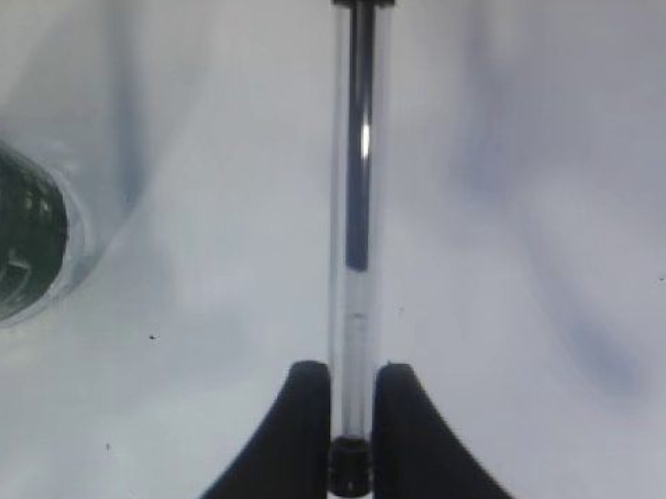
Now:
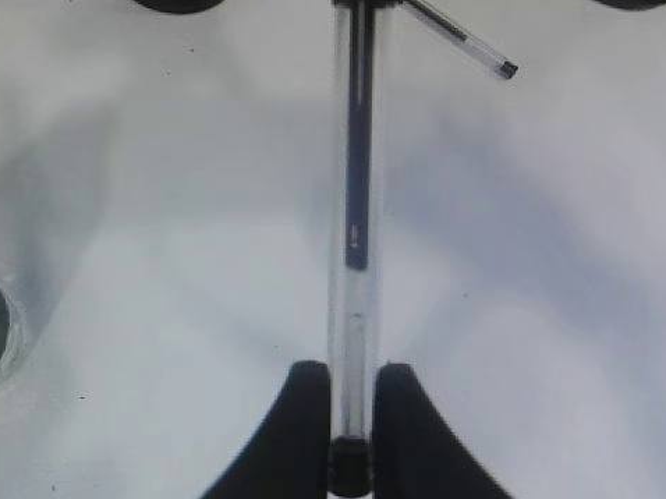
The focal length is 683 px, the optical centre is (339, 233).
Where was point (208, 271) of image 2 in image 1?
[326, 193]
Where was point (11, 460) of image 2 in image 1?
[60, 401]
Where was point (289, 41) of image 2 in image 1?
out of view
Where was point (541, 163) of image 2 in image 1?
out of view
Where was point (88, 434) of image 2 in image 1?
[156, 383]
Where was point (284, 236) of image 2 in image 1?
[432, 160]
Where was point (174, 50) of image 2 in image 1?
out of view
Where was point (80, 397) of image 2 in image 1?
[150, 335]
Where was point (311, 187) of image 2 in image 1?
[475, 97]
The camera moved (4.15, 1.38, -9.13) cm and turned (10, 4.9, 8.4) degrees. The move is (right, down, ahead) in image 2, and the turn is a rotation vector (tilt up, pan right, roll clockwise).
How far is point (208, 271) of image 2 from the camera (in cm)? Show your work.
In image 1: (326, 193)
Lens distortion: small
With the camera's turn undone = (326, 193) rotated by (-10, -4.9, -8.4) degrees = (270, 319)
Parallax in x = 270 - 208 = 62 px
Pixels from centre = 270 - 339 = -69 px
Depth = (focal length * move right - pixels from centre * move ahead) / parallax = (683 * 4.15 - (-69) * (-9.13)) / 62 = (2834.45 - 629.97) / 62 = 2204.48 / 62 = 35.6 cm
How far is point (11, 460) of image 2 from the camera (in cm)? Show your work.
In image 1: (60, 401)
Lens distortion: small
With the camera's turn undone = (60, 401) rotated by (-10, -4.9, -8.4) degrees = (7, 593)
Parallax in y = 593 - 460 = 133 px
Pixels from centre = 593 - 233 = 360 px
Depth = (focal length * move down - pixels from centre * move ahead) / parallax = (683 * 1.38 - 360 * (-9.13)) / 133 = (942.54 - (-3286.8)) / 133 = 4229.34 / 133 = 31.8 cm
